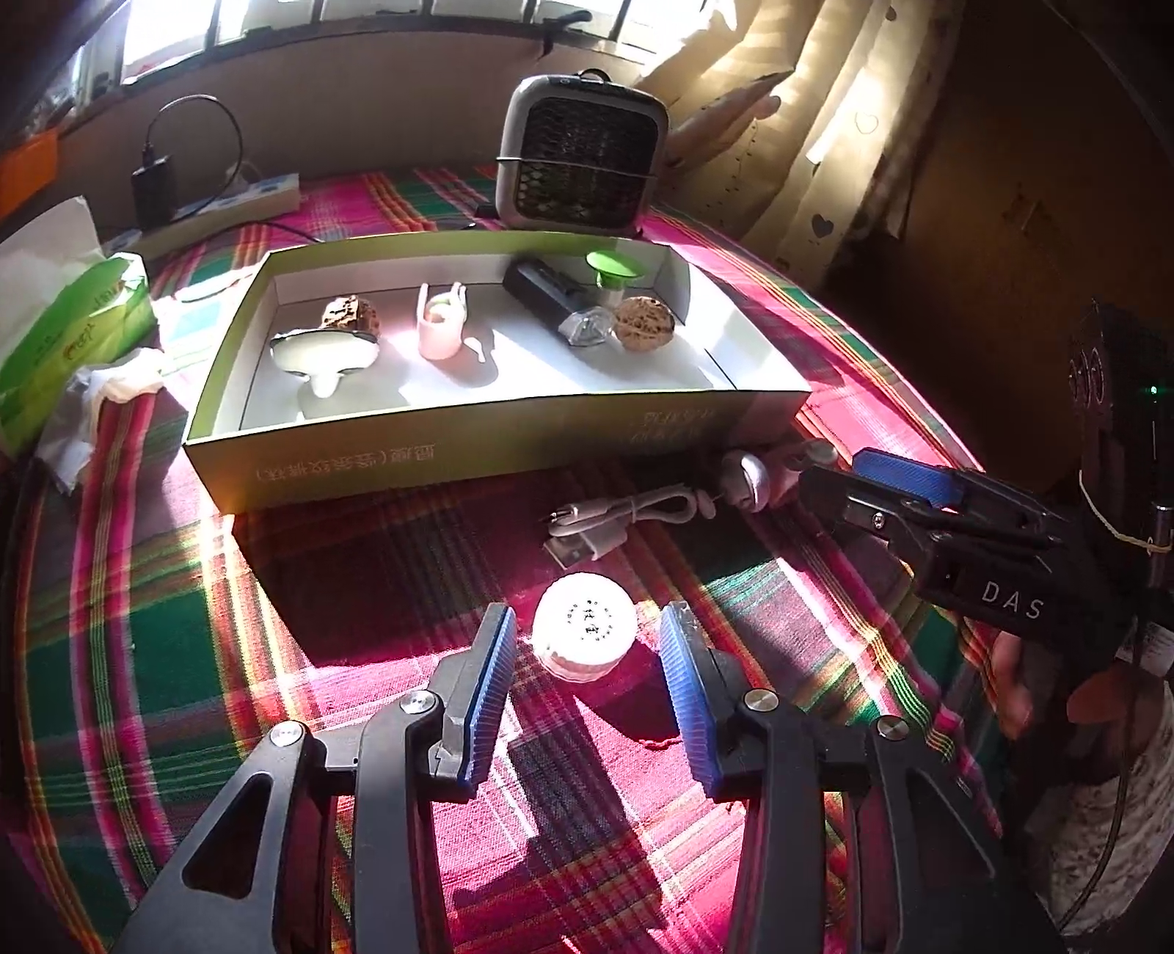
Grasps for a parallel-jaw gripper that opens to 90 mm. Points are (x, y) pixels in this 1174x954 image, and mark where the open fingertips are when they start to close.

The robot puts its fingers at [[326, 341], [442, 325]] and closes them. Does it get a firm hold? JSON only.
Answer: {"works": false, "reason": "finger_hits_object"}

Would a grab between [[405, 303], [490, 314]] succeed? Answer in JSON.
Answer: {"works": true}

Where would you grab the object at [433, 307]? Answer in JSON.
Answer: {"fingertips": [[396, 330], [486, 329]]}

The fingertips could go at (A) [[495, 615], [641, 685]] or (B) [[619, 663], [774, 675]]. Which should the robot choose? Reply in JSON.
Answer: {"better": "A", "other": "finger_hits_object"}

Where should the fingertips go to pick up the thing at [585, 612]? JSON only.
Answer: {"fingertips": [[506, 591], [648, 677]]}

